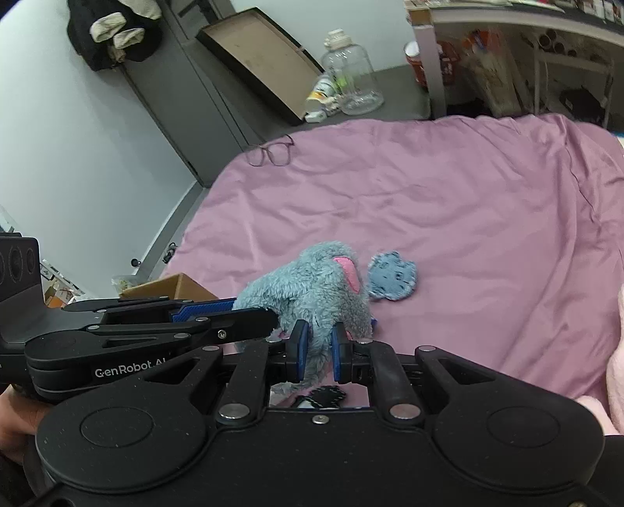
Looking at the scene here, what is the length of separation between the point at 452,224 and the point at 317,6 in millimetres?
913

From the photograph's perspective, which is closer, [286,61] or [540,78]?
[540,78]

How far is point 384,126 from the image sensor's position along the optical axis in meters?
0.511

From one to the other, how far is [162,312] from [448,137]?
1.598 ft

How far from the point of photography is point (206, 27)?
0.573m

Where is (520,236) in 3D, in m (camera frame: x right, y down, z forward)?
(0.245, -0.025, 0.295)

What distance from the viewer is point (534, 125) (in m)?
0.379

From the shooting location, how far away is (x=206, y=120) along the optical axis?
4.199 ft

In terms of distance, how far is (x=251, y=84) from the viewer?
0.693 m

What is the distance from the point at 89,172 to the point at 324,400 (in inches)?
58.01

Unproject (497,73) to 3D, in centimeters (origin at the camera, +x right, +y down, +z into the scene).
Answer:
(49.9, -51.7, 58.7)

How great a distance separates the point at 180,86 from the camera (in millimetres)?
1121

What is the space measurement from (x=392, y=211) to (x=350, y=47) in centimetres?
47.5

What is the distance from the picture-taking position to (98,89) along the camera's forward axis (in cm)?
96.5

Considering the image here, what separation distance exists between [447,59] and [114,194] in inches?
60.46

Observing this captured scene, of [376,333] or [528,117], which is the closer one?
[376,333]

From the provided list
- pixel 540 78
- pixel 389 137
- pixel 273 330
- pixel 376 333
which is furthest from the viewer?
pixel 540 78

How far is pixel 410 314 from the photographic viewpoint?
11.64 inches

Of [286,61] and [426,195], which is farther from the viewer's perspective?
[286,61]

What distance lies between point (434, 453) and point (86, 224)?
154.8cm

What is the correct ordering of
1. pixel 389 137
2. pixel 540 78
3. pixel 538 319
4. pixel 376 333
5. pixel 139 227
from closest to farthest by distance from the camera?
pixel 538 319 → pixel 376 333 → pixel 389 137 → pixel 540 78 → pixel 139 227

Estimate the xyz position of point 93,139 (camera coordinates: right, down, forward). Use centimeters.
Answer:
(-111.5, -57.7, 102.3)

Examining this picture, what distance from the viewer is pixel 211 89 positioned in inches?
43.80
